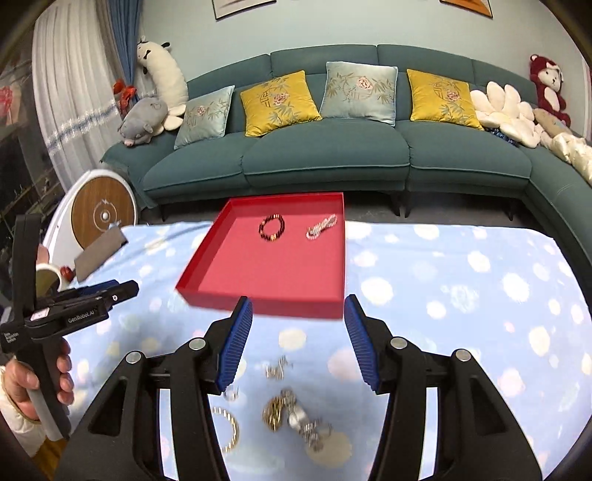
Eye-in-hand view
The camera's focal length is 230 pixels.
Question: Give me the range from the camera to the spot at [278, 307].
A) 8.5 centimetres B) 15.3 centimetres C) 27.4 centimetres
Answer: C

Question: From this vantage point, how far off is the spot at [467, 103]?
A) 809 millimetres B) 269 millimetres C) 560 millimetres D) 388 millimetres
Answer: A

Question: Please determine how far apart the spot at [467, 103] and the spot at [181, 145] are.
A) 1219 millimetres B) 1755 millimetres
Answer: B

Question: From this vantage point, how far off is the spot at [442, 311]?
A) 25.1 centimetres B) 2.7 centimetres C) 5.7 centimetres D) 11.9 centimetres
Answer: A

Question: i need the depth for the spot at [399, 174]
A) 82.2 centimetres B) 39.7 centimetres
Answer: A

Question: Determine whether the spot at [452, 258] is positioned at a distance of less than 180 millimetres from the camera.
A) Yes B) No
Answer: B

